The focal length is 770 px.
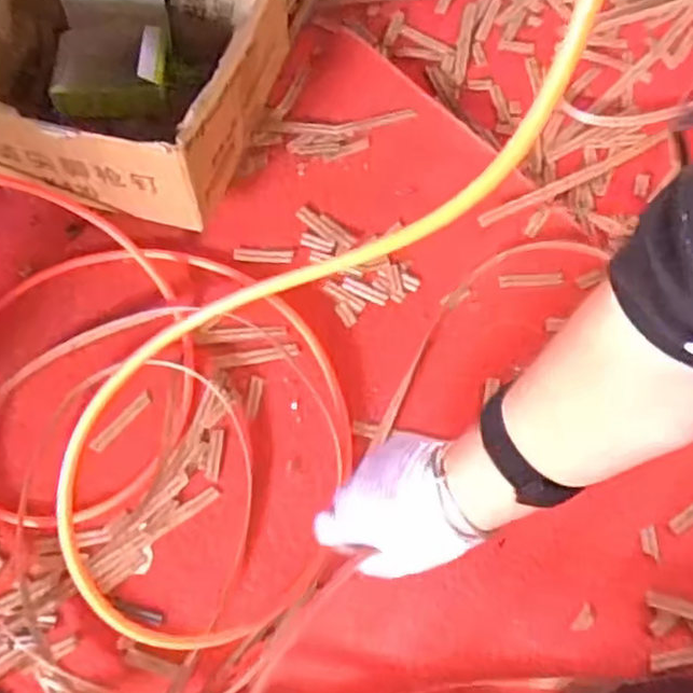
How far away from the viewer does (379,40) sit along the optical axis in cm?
78.2

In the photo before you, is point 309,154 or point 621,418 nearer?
point 621,418

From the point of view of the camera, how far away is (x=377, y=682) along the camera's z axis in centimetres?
59.4

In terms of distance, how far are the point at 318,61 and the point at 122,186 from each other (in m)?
0.250

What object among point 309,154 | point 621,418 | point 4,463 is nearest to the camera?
point 621,418

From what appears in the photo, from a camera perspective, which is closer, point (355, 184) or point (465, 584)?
point (465, 584)

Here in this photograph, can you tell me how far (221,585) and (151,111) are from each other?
429 millimetres

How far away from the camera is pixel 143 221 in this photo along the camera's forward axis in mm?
707

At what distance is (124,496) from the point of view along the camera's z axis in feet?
2.147

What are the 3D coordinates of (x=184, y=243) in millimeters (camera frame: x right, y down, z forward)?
(-148, -95, 713)

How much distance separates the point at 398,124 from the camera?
74.2 centimetres

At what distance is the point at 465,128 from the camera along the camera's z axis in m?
0.719

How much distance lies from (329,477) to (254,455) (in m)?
0.068

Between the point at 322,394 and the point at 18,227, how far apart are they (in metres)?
0.327

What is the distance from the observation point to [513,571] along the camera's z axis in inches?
23.74

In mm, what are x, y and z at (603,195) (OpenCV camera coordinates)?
(238, -140, 701)

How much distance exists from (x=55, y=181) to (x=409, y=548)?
43.9cm

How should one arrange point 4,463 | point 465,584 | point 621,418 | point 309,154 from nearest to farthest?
point 621,418 < point 465,584 < point 4,463 < point 309,154

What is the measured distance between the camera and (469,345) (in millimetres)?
680

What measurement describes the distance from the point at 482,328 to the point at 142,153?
1.048ft

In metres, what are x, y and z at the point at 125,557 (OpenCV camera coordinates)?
(-0.178, 0.170, 0.635)

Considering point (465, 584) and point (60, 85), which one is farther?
point (60, 85)

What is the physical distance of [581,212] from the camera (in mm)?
686
